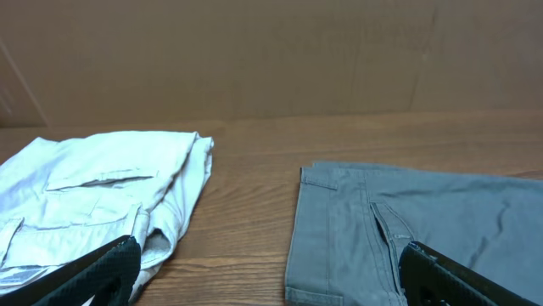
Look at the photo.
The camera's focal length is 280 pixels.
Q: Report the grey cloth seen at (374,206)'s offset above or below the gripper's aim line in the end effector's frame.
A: It's 13.8 cm down.
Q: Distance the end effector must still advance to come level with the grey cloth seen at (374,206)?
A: About 20.9 cm, forward only.
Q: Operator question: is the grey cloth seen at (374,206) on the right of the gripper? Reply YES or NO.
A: YES
